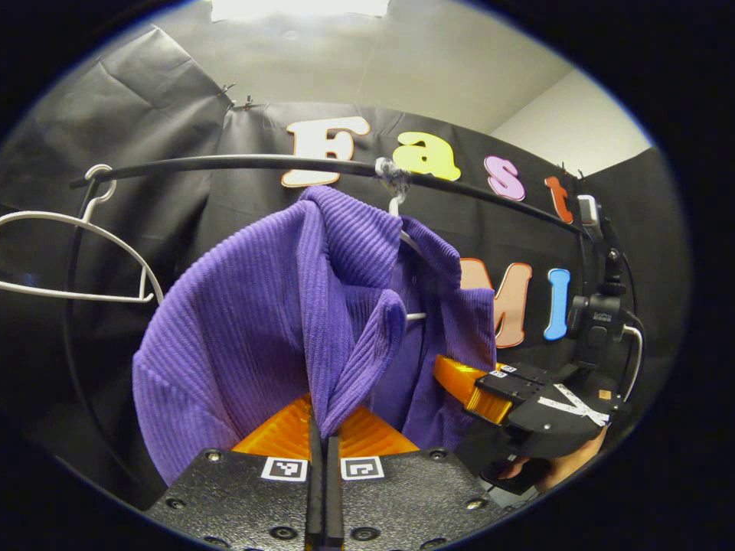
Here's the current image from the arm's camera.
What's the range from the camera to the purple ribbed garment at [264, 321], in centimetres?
The depth is 11.9 centimetres.

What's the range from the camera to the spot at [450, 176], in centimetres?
The depth is 68.0 centimetres.

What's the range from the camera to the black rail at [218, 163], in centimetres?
The depth is 18.6 centimetres.

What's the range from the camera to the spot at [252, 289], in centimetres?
The depth is 11.4 centimetres.

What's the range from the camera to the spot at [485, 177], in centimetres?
The depth is 72.4 centimetres.

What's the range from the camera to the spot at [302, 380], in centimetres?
The depth is 13.2 centimetres.

